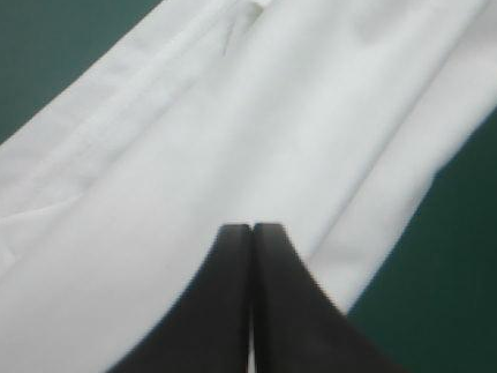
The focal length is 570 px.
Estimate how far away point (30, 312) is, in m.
0.201
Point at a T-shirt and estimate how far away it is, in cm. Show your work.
Position in the image: (266, 86)
Edges: (137, 26), (371, 278)
Size in the image = sqrt((371 - 137)^2 + (278 - 26)^2) = 344 px
True size ≈ 14.6 cm
Distance = focal length * true size / size in the image = 570 * 14.6 / 344 = 24.2 cm
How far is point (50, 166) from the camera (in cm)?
21.3
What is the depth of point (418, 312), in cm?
25.4
